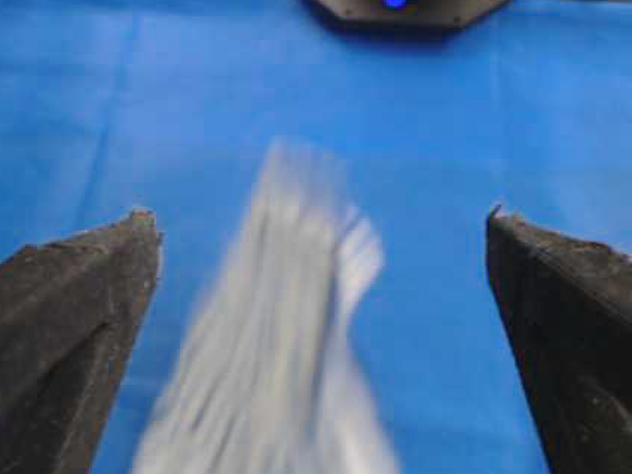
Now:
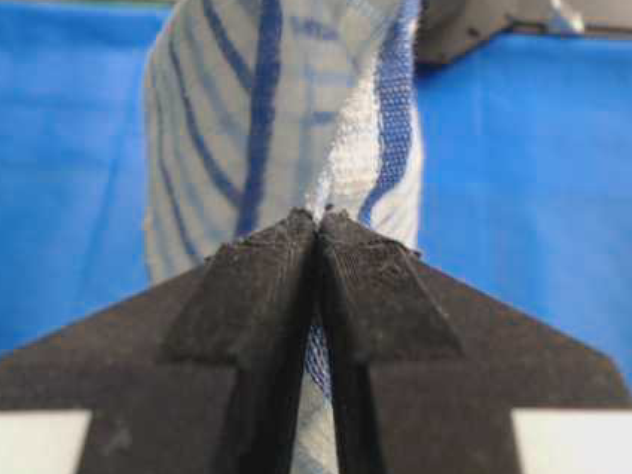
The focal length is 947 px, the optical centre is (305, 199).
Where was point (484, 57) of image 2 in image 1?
[502, 20]
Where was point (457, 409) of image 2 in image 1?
on the gripper
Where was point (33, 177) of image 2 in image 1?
[16, 148]
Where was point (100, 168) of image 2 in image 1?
[87, 139]
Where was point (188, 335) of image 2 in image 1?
on the gripper
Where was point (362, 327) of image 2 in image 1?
on the gripper
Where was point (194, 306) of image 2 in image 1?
on the gripper
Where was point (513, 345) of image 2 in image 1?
on the gripper
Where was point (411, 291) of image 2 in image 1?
on the gripper
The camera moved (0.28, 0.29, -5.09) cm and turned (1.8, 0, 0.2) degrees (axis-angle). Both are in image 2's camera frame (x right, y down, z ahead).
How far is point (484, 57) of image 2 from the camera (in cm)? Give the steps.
Same point in image 1: (502, 20)
Lens distortion: small
Without the rotation = (502, 20) rotated by (-1.8, 0, -0.2) degrees = (500, 50)
Parallax in x = 500 - 484 = 16 px
Pixels from centre = 500 - 305 = 195 px
Depth = (focal length * move right - pixels from centre * move ahead) / parallax = (947 * 0.28 - 195 * (-5.09)) / 16 = (265.16 - (-992.55)) / 16 = 1257.71 / 16 = 78.6 cm
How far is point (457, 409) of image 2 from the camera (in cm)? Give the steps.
Same point in image 1: it moves with the camera, so can't triangulate
Depth by eye: about 8.8 cm
